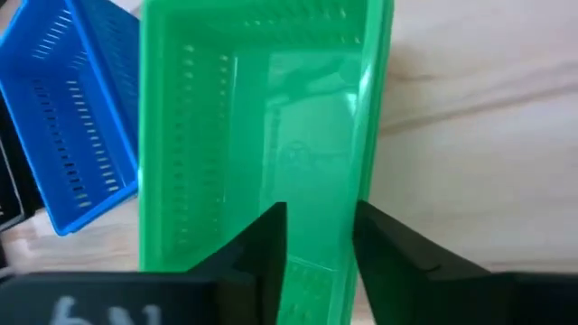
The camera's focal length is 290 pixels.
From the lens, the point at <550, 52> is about 0.134 m away.
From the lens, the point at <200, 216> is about 0.170 m away.
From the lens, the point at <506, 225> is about 0.149 m away.
